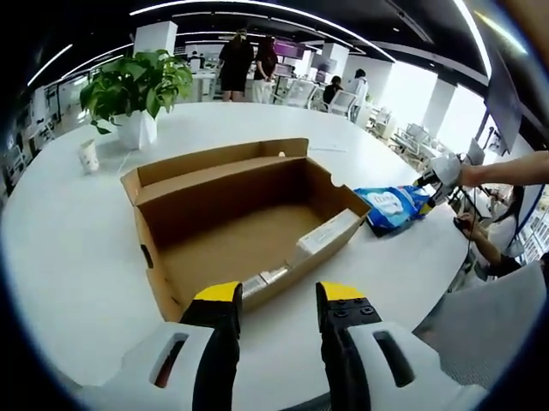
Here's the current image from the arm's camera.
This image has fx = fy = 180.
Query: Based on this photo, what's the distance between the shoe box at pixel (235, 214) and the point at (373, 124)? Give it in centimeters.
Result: Roughly 482.1 centimeters
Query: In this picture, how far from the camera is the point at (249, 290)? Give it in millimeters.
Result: Roughly 188 millimeters
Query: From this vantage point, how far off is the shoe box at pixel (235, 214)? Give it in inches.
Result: Roughly 11.7 inches
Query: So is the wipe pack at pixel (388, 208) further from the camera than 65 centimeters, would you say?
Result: No
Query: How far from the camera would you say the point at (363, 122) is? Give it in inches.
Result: Roughly 140.5 inches
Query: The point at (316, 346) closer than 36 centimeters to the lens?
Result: Yes
